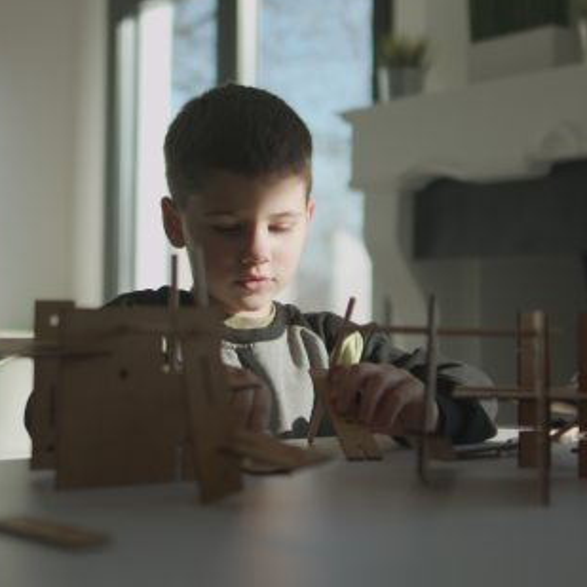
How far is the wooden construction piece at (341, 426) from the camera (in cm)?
88.5
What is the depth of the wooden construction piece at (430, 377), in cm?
75.4
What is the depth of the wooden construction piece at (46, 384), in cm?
82.3
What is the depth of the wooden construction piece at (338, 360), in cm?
88.2
